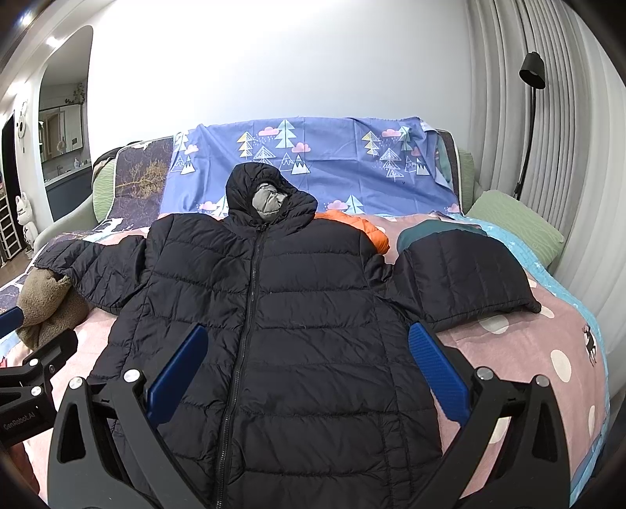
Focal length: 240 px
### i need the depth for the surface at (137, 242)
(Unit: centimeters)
~40.2 cm

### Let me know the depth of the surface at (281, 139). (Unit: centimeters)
~102.3 cm

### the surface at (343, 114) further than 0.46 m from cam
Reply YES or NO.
YES

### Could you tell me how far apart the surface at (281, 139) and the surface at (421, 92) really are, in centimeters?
~86.0 cm

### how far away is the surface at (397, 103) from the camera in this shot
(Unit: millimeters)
~1061 mm

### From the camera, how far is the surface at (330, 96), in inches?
~41.2 in

